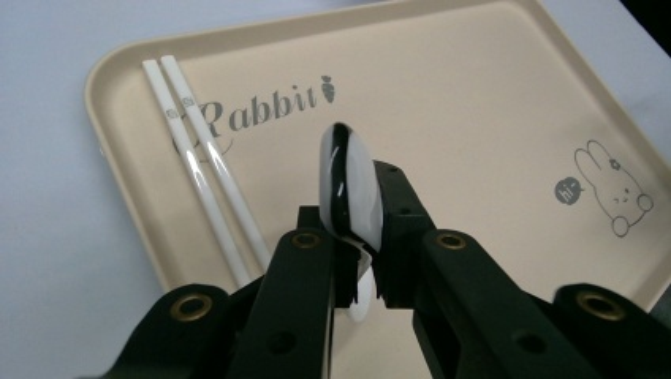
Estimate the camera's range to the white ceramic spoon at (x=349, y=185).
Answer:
79 mm
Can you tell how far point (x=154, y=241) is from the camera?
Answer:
144 mm
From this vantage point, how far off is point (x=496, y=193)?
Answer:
229 mm
